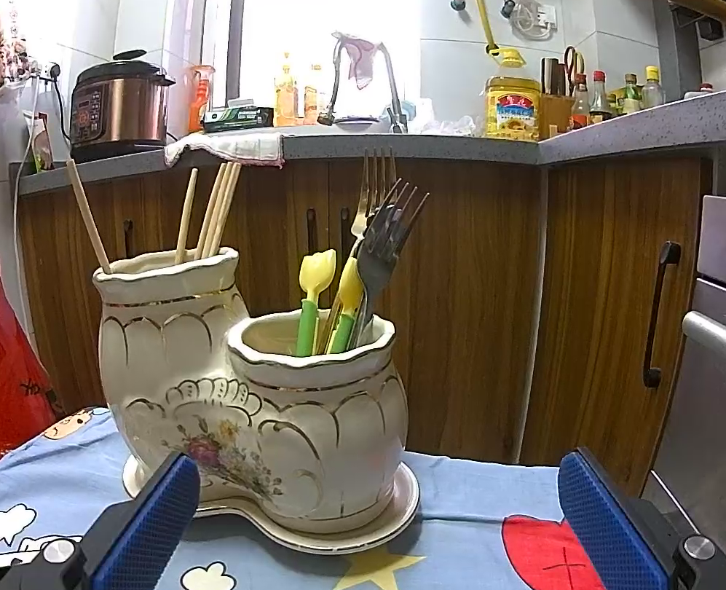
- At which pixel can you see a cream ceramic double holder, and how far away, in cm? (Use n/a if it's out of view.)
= column 264, row 424, 18.4 centimeters
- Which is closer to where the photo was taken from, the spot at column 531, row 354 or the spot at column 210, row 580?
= spot at column 210, row 580
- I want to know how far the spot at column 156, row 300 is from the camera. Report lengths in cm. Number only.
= 19.5
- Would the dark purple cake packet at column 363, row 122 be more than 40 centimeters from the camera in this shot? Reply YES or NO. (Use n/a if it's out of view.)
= n/a
